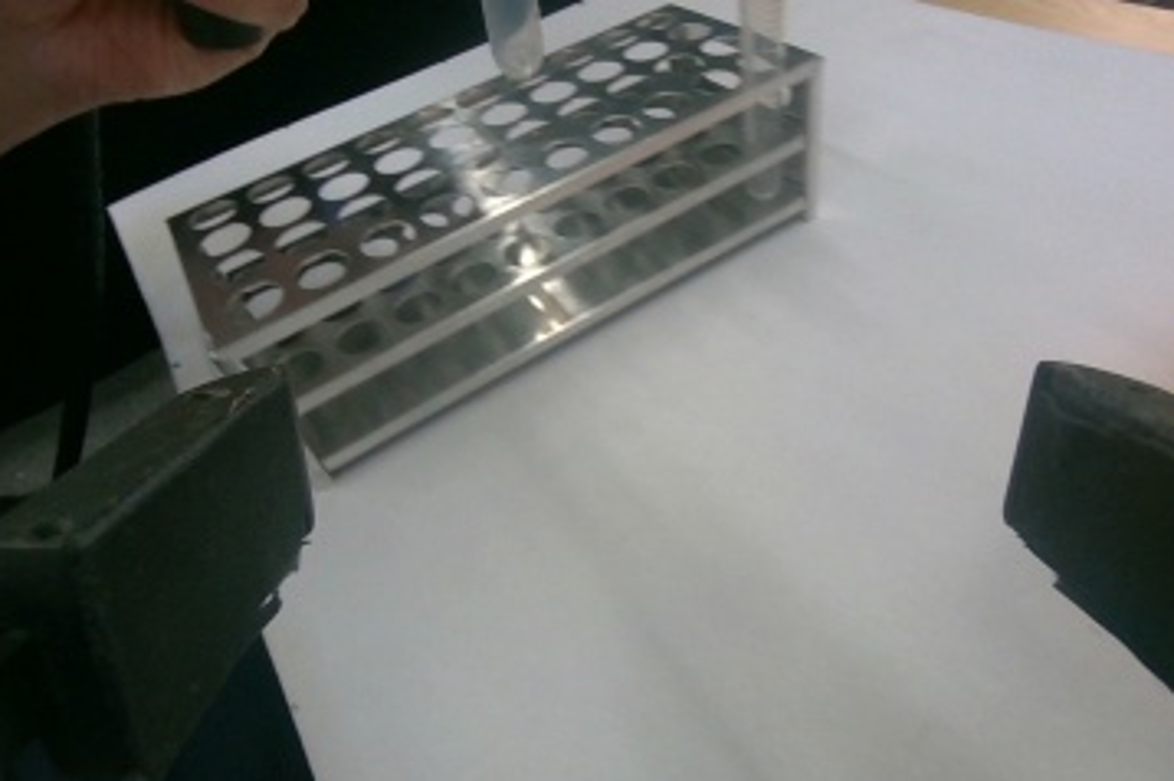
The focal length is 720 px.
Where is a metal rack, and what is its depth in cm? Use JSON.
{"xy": [424, 254], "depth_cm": 23.4}
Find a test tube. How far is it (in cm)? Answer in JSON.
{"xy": [769, 50], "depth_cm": 27.4}
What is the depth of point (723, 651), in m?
0.200
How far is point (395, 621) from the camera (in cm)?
22.4
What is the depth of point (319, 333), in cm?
25.9
